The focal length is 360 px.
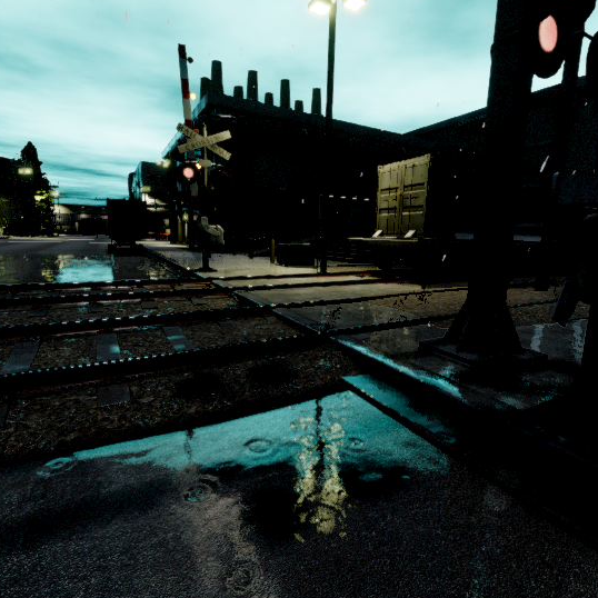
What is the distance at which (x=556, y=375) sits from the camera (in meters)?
3.88

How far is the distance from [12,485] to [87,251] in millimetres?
29395

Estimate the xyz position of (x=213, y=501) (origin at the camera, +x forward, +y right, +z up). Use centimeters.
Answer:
(233, -54, -131)

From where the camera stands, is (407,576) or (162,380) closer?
(407,576)

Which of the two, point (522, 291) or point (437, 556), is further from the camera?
point (522, 291)

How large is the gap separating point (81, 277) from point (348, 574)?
45.6 ft

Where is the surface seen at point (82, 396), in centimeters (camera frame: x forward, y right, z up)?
(350, -207, -93)

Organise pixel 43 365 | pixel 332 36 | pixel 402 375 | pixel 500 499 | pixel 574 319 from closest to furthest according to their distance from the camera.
pixel 500 499 < pixel 402 375 < pixel 43 365 < pixel 574 319 < pixel 332 36

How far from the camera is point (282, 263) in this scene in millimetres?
16626

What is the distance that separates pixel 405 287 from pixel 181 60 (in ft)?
34.3

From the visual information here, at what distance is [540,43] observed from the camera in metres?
3.05

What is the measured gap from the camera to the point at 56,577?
1.82m

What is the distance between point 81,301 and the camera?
7415mm

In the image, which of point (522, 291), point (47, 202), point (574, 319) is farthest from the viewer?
point (47, 202)

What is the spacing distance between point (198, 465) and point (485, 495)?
6.69ft

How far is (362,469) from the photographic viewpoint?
2.67m

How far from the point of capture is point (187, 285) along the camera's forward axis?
1084cm

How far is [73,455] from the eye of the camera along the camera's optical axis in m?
2.79

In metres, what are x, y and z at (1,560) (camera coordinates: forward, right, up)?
(1.91, -1.54, -1.36)

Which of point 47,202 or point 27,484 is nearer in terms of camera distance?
point 27,484

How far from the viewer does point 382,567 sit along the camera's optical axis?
1.88 m

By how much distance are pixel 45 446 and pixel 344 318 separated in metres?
4.56

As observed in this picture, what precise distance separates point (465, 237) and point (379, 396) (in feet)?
34.6
